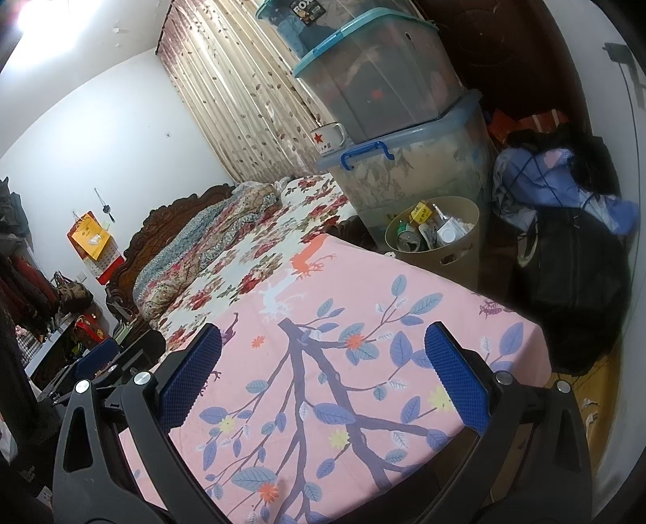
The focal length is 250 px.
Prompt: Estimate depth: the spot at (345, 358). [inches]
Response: 12.2

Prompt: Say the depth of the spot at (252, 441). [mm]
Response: 253

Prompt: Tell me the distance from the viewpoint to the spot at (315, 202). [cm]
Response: 133.8

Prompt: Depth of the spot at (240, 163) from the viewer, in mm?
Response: 2271

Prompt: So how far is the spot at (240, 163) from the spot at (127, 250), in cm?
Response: 143.0

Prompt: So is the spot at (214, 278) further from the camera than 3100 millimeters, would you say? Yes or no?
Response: No

